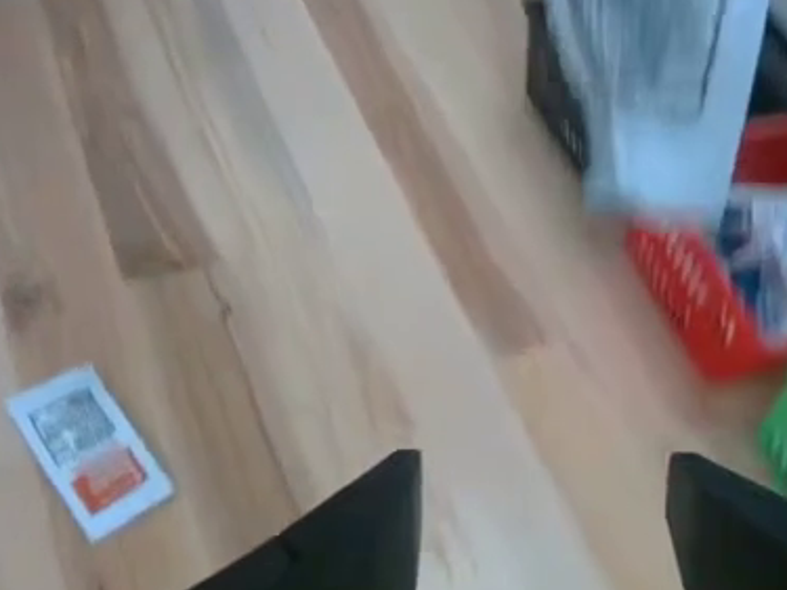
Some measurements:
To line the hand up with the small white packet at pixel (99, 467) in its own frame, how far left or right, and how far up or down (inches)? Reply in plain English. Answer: To line the gripper up with the small white packet at pixel (99, 467) in its own frame, it should move 5.8 inches left and 2.6 inches down.
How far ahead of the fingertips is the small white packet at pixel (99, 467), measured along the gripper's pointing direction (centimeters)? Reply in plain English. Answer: To be level with the small white packet at pixel (99, 467), the gripper must still advance 11.8 centimeters.
